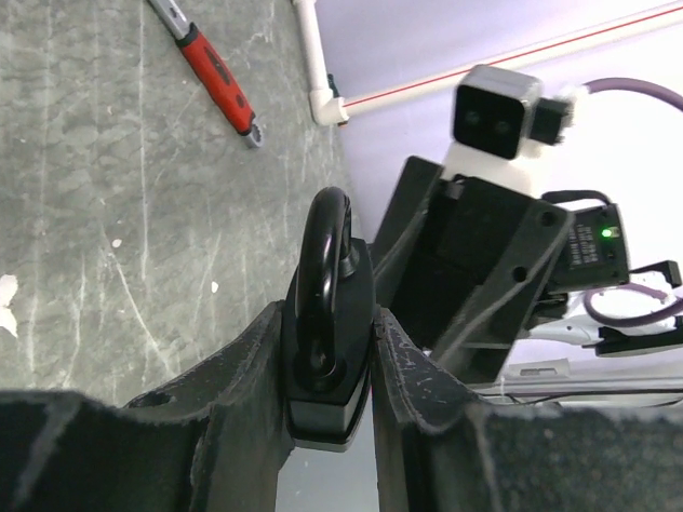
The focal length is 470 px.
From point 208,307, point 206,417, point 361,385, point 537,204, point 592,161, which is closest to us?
point 206,417

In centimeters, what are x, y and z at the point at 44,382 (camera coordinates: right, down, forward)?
(-16.5, 7.1, 26.0)

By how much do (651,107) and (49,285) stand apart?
0.791 m

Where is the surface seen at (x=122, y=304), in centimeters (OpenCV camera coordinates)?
(-14.8, 3.2, 31.7)

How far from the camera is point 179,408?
0.228 ft

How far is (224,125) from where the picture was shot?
1.512 ft

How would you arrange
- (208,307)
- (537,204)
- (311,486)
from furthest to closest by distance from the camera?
(311,486) > (208,307) > (537,204)

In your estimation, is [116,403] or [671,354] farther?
[671,354]

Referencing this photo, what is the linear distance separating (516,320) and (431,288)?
48 mm

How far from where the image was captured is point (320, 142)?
2.255ft

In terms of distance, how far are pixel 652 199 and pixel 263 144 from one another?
0.617m

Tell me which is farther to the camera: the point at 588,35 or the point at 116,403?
the point at 588,35

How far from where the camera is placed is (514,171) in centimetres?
26.1

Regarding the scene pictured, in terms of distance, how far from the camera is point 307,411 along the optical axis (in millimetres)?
119

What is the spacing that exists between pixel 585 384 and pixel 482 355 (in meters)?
0.664

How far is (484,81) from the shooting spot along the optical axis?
0.819 ft

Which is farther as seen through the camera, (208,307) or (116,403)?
(208,307)

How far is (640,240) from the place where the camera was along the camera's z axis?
0.752 metres

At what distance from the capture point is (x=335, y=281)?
4.45 inches

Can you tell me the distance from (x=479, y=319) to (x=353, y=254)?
0.325 ft

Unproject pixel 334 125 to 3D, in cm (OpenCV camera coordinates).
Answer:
(-1.1, -21.0, 75.5)

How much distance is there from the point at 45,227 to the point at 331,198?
232 millimetres

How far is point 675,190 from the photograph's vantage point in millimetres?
714
